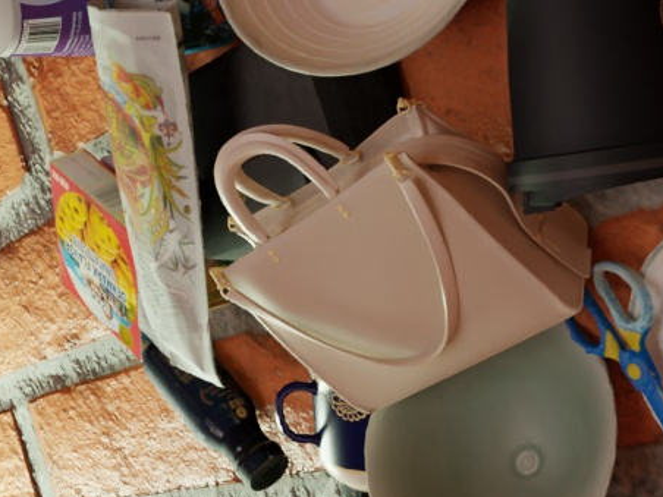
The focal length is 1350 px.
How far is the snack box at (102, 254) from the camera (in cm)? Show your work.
Edge pixels: (87, 150), (127, 348)
Physical span ≈ 18.1 cm
Span in pixels = √((127 - 87)² + (348 - 150)²) = 202 px
Distance = focal length · physical span / span in pixels = 1350 · 18.1 / 202 = 121.0 cm
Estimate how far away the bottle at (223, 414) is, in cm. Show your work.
Edge pixels: (146, 338), (273, 485)
Physical span ≈ 16.2 cm
Span in pixels = √((273 - 146)² + (485 - 338)²) = 194 px
Distance = focal length · physical span / span in pixels = 1350 · 16.2 / 194 = 112.7 cm
